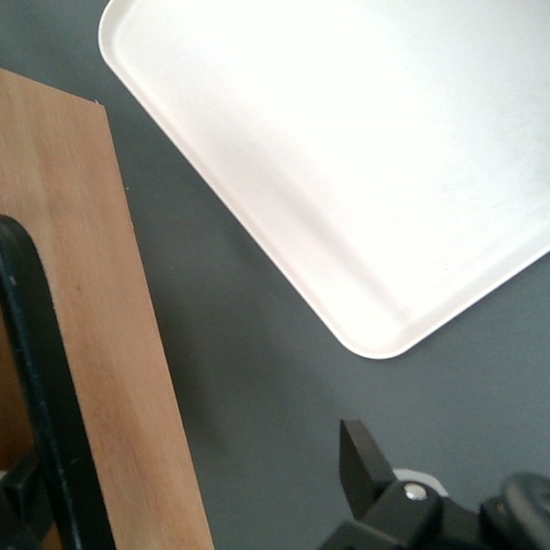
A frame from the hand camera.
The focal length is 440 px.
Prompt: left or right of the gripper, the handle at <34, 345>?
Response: Left!

